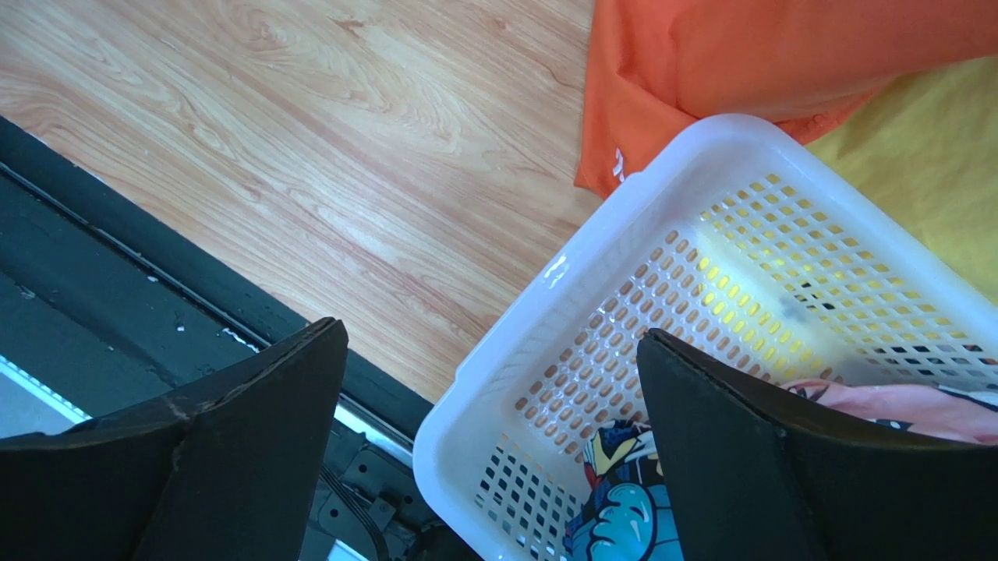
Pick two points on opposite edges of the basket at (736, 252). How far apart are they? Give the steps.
Physical span ~ 25.8 cm
Edge pixels: (424, 421), (905, 232)
Span in the image = sqrt((905 - 424)**2 + (421 - 232)**2) = 517 px
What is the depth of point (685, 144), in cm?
25.1
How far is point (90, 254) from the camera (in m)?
0.386
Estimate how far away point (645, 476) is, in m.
0.263
